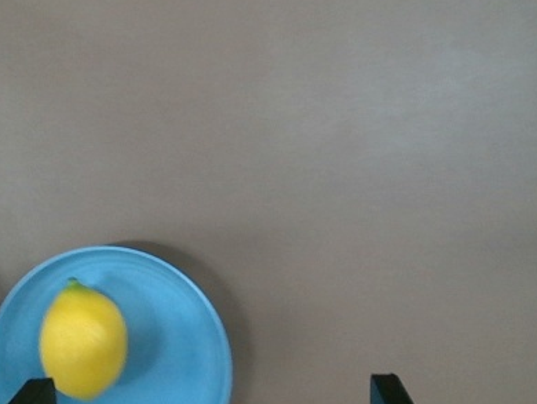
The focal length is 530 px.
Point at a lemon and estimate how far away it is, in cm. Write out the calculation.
Pixel: (84, 338)
Edge pixels: (43, 321), (123, 366)
Apparent size = √((123 - 43)² + (366 - 321)²) = 92 px
True size ≈ 7.0 cm
Distance = focal length · true size / apparent size = 530 · 7.0 / 92 = 40.3 cm
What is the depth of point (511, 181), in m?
0.432
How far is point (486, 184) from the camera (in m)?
0.433
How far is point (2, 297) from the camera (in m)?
0.457
